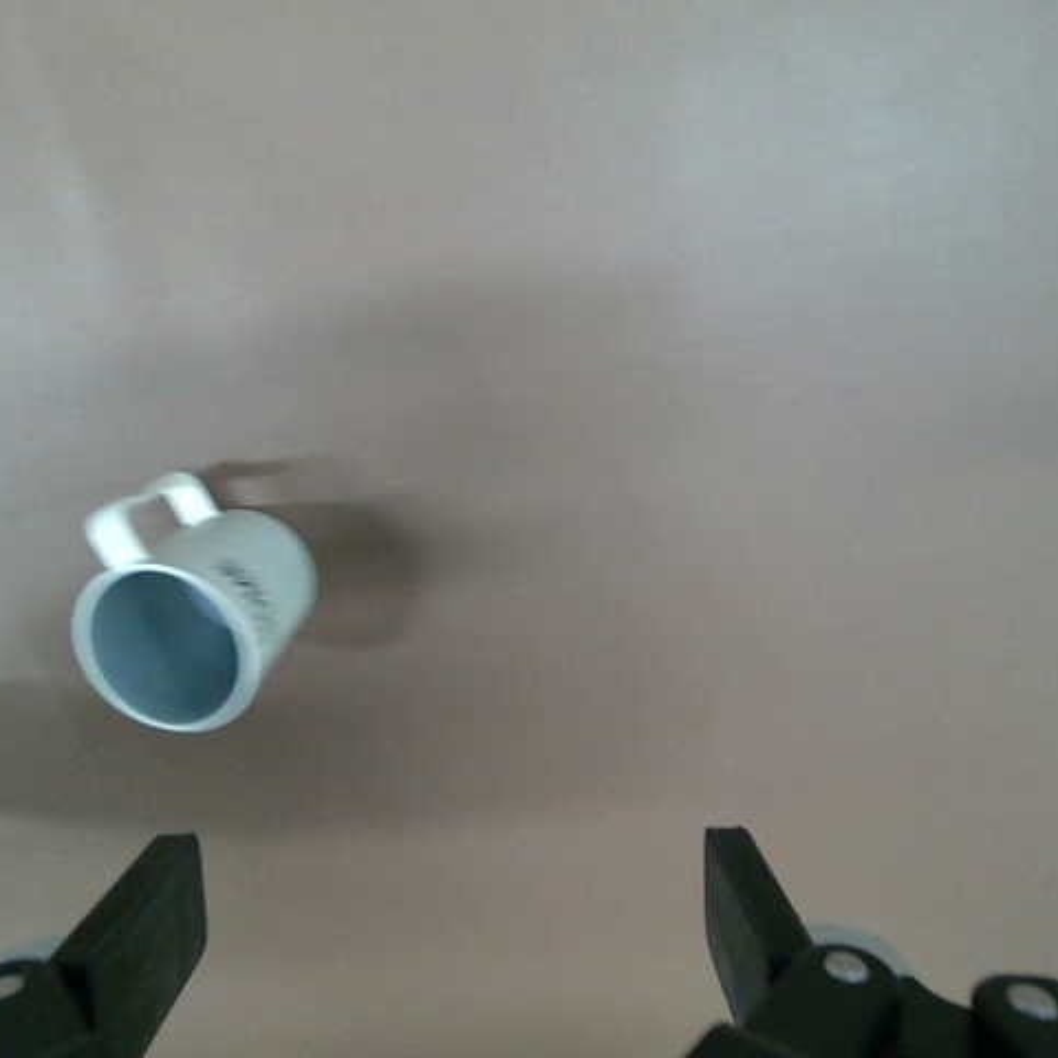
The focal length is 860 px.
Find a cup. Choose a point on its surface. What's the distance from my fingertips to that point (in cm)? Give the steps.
Where the fingertips would meet: at (458, 843), depth ~ 16.4 cm
Cup: at (184, 627), depth ~ 44.0 cm
Ahead = object depth - fingertip depth = 44.0 - 16.4 = 27.6 cm
Right of the fingertips ~ -16.0 cm
Down from the fingertips ~ -1.1 cm
Total distance = sqrt(ahead**2 + right**2 + down**2) = sqrt(27.6**2 + (-16.0)**2 + (-1.1)**2) = 31.9 cm
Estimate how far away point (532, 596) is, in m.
0.457
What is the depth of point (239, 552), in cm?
40.6
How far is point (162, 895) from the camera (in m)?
0.131
